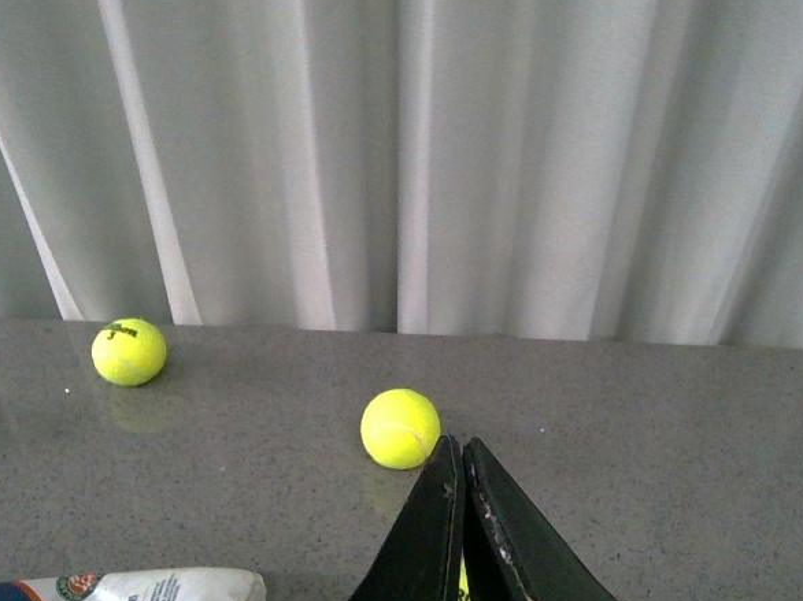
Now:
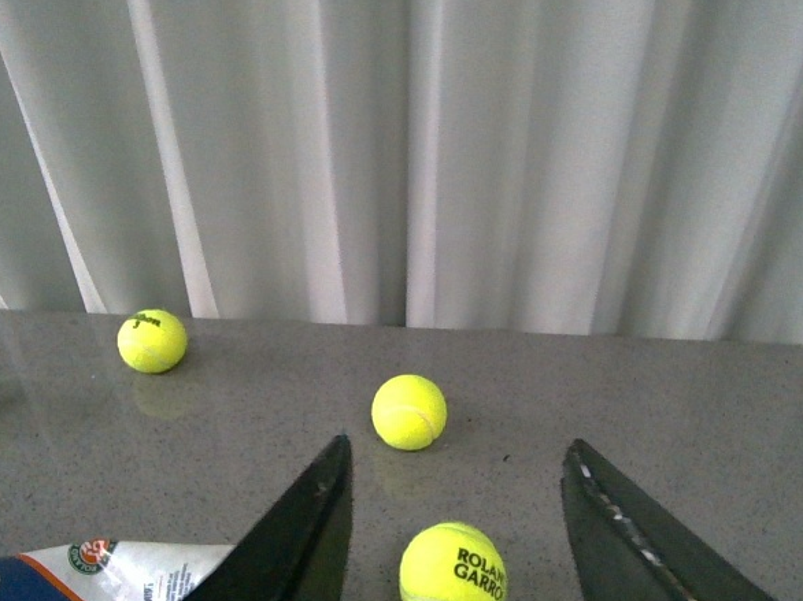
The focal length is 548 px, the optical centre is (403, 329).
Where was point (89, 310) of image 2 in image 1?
[65, 316]
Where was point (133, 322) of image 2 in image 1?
[108, 333]
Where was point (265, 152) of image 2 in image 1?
[247, 151]
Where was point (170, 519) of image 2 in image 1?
[145, 548]
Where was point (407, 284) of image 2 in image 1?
[398, 288]
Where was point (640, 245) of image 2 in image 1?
[640, 247]
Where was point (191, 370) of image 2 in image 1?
[170, 382]
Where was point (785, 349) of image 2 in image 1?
[790, 354]
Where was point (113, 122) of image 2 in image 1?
[84, 120]
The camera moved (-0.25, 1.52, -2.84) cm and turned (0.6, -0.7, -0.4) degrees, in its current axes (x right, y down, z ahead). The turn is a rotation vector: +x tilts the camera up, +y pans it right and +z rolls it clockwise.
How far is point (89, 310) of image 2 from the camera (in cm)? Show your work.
Same point in image 1: (65, 316)
Lens distortion: small
Without the rotation = (65, 316) rotated by (-0.6, 0.7, 0.4) degrees = (74, 319)
Parallax in x = 74 - 89 = -15 px
Pixels from centre = 74 - 403 = -329 px
Depth = (focal length * move right - pixels from centre * move ahead) / parallax = (548 * (-0.25) - (-329) * (-2.84)) / (-15) = (-137 - 934.36) / (-15) = -1071.36 / (-15) = 71.4 cm
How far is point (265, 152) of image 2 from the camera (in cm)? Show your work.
Same point in image 1: (247, 151)
Lens distortion: small
Without the rotation = (247, 151) rotated by (-0.6, 0.7, 0.4) degrees = (256, 157)
Parallax in x = 256 - 265 = -9 px, too small to triangulate
Depth ~ 61.3 cm
